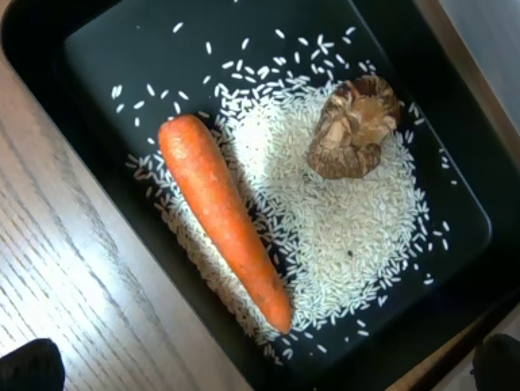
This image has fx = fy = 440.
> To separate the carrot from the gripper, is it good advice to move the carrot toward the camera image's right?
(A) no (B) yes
(A)
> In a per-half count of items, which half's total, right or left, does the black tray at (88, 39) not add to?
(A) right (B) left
(A)
